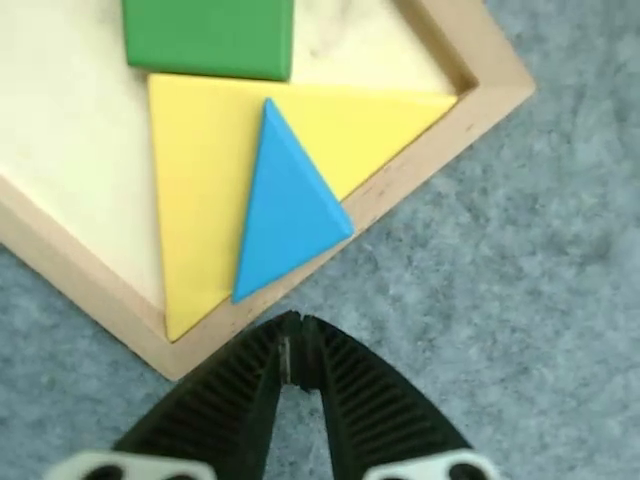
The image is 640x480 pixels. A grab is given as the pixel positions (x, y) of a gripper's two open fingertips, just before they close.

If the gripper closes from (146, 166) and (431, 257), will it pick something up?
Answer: Yes

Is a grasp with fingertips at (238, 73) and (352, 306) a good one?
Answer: No

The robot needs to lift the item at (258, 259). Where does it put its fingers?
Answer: [[197, 203], [392, 243]]

